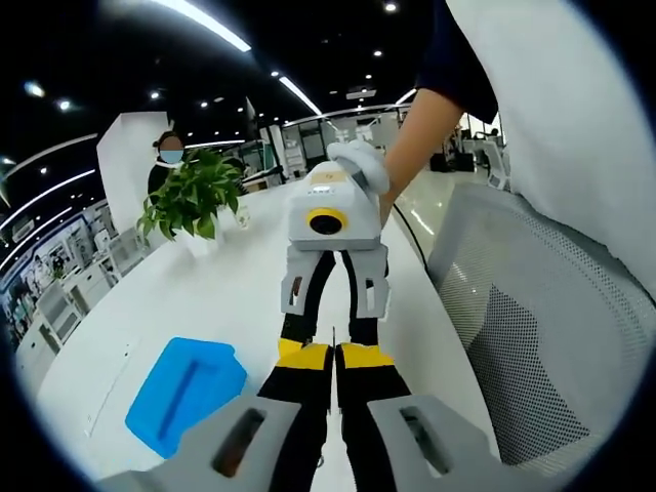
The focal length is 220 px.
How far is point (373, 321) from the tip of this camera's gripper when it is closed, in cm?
5.2

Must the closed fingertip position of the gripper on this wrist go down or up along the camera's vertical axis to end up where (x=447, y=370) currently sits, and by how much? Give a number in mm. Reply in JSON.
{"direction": "down", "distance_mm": 75}

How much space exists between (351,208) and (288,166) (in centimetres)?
595.2

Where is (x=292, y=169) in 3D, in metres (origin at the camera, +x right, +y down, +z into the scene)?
(-1.094, -2.104, 5.589)

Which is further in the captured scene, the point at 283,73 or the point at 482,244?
the point at 283,73

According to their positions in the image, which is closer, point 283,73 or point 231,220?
point 231,220

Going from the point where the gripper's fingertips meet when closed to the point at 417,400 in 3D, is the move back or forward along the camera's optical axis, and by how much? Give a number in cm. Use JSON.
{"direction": "back", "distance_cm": 6.3}

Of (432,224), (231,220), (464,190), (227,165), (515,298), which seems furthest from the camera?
(432,224)

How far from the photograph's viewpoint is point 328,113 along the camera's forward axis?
4.97m

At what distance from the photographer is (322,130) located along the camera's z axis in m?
5.19

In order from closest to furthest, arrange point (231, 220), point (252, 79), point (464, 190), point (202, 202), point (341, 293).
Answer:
point (464, 190) < point (341, 293) < point (202, 202) < point (231, 220) < point (252, 79)

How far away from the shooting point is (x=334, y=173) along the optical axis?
5.84 inches

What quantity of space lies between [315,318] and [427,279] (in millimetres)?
231

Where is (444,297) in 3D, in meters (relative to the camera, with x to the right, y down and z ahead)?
(0.181, 0.083, 0.312)

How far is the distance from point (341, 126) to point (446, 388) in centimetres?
600.9

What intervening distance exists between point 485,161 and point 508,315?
5074 millimetres

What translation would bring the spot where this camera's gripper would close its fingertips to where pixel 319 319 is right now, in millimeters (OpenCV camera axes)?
(-23, 48, 188)

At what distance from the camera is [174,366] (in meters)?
0.21

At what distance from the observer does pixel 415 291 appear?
31.1 cm

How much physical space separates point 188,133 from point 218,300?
5.22 metres

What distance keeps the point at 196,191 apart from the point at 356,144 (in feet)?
1.68

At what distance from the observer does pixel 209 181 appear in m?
0.54

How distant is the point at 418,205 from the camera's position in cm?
316.7

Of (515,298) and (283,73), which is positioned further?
(283,73)

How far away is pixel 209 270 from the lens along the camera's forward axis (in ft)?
1.74

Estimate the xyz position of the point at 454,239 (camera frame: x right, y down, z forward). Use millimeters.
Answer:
(194, -12, 306)

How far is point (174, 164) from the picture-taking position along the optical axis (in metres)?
1.17
